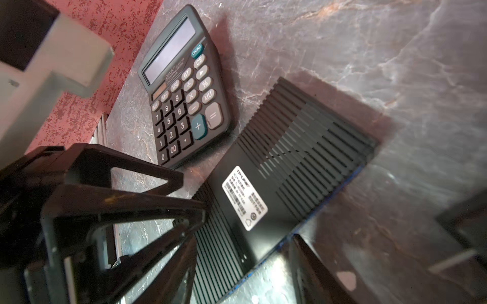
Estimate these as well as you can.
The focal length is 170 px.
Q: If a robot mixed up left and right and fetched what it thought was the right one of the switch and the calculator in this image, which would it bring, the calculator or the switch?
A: the calculator
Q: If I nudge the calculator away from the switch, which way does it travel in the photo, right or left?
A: left
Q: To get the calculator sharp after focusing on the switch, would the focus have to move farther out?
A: yes
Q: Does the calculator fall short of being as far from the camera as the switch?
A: no
